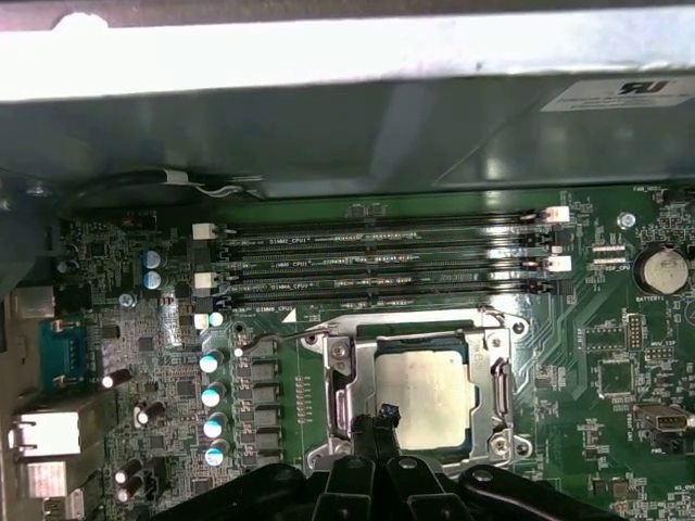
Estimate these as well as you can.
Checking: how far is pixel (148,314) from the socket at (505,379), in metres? My estimate is 0.165 metres.
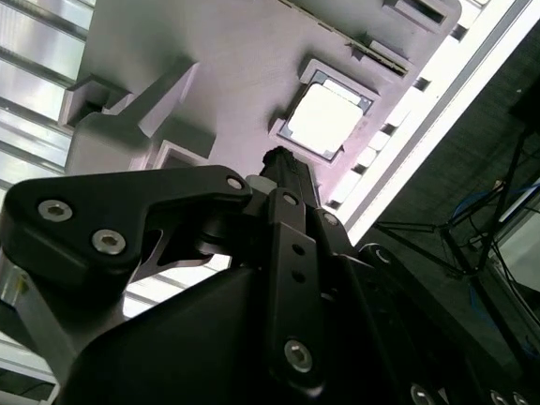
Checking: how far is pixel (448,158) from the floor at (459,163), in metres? My estimate is 0.046 metres.
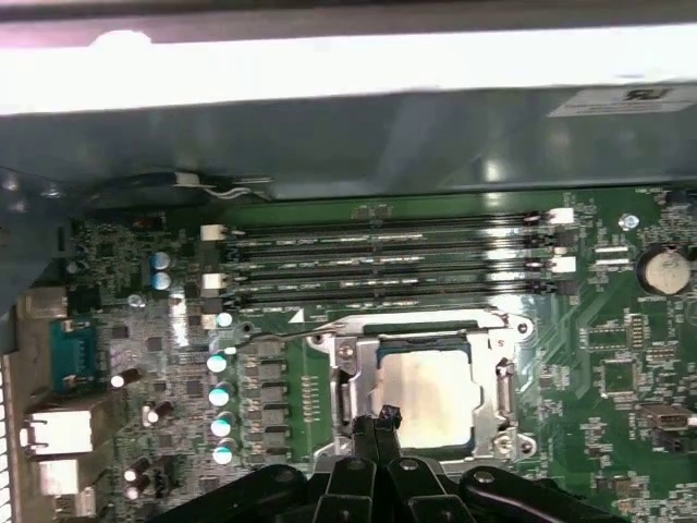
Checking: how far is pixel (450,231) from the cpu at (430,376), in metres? My estimate is 0.066 metres.
